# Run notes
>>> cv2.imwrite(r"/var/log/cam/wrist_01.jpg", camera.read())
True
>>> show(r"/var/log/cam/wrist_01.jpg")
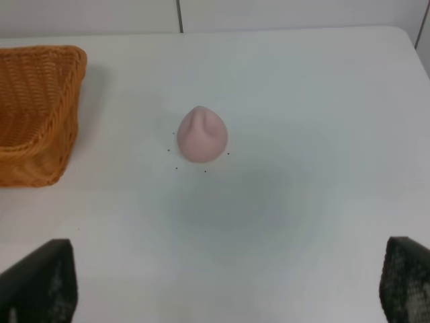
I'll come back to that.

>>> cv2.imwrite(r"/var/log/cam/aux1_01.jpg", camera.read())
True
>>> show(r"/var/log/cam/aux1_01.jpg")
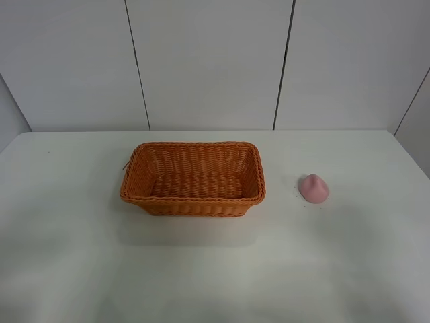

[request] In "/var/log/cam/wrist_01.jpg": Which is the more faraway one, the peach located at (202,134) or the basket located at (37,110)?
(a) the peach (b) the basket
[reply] (b)
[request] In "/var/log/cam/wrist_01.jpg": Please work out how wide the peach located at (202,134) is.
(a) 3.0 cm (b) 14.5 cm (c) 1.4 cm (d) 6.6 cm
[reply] (d)
